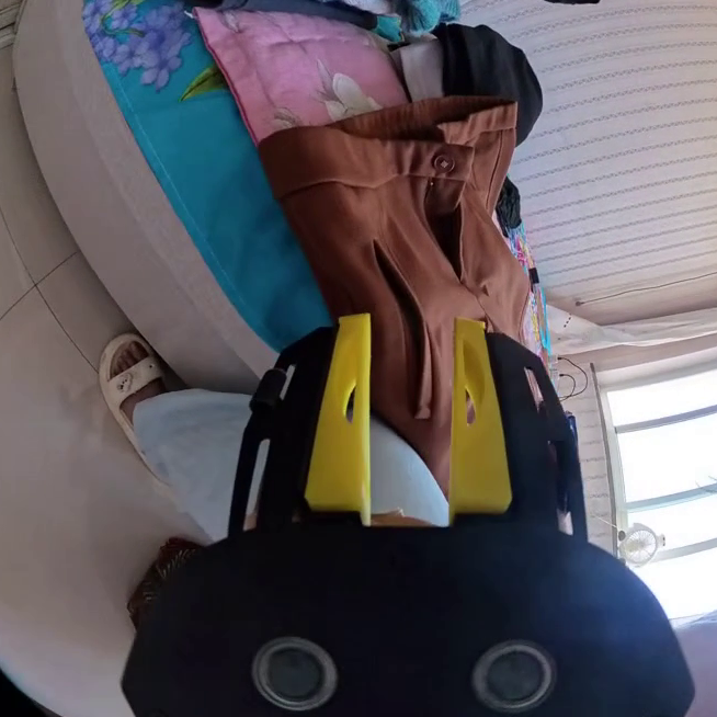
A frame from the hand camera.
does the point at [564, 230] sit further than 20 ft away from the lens Nope
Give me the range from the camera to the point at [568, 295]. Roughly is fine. 7 ft
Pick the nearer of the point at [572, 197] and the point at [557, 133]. The point at [557, 133]
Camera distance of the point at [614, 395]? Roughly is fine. 7 ft
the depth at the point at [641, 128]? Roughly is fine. 4 ft
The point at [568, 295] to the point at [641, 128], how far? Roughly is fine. 5 ft
